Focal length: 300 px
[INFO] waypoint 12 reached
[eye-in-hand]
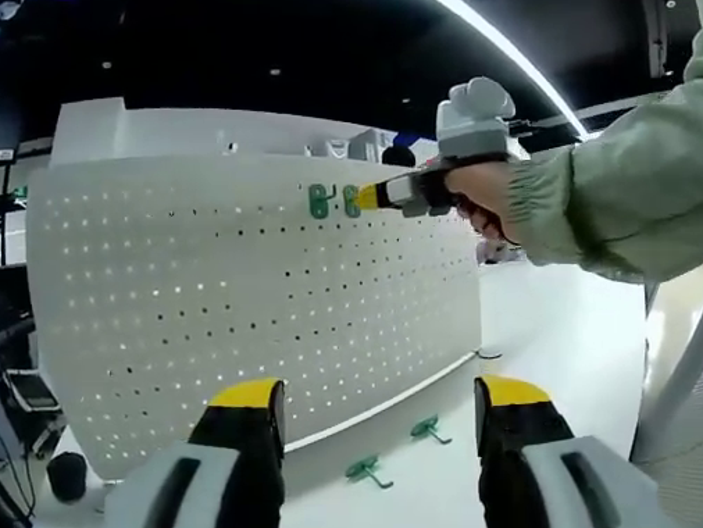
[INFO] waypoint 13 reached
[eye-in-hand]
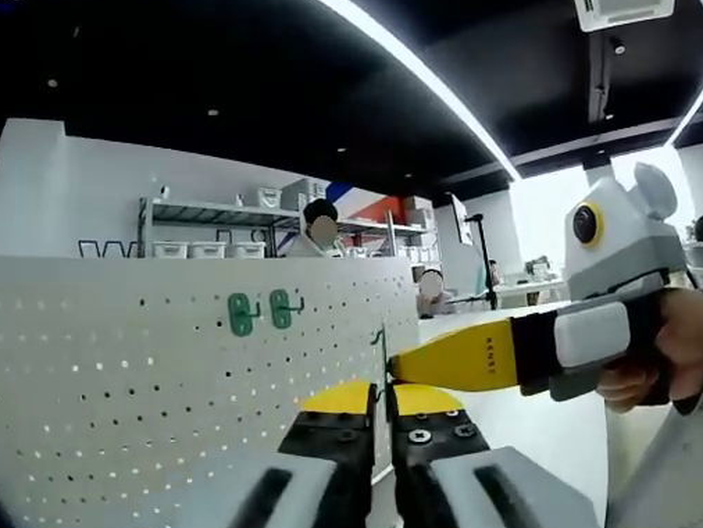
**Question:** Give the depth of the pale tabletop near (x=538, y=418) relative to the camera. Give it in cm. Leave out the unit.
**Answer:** 44.5

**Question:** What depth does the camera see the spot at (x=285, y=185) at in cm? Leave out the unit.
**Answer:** 342.0

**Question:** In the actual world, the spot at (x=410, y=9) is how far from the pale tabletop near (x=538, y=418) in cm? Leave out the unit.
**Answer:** 241.7

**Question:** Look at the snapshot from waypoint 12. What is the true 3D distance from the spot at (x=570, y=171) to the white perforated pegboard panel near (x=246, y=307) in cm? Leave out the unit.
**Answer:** 32.4

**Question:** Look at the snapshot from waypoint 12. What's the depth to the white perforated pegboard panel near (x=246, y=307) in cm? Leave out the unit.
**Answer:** 31.0

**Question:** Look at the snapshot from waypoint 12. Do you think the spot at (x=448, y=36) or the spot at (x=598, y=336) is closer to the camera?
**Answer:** spot at (x=598, y=336)

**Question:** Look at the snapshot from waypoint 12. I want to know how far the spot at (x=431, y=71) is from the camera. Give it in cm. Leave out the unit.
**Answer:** 257.9

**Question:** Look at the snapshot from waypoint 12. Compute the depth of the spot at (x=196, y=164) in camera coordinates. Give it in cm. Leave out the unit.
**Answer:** 27.4

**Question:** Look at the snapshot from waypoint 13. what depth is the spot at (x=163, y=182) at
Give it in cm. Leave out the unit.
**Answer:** 230.6

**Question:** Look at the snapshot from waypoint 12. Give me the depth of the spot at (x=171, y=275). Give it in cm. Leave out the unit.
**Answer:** 26.3

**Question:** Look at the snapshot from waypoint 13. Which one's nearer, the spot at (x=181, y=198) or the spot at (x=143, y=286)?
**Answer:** spot at (x=143, y=286)

